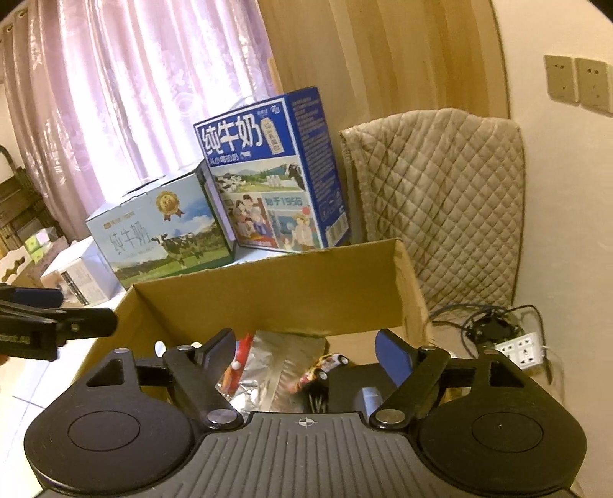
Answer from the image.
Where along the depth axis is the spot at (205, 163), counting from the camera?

19.5 in

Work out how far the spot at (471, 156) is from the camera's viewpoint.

18.9 in

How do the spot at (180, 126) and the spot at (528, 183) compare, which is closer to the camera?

The spot at (528, 183)

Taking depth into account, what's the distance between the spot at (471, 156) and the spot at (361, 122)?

9.2 in

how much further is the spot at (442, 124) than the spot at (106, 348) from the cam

7.7 in

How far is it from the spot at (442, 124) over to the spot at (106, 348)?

25.2 in

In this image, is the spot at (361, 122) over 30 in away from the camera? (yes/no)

No

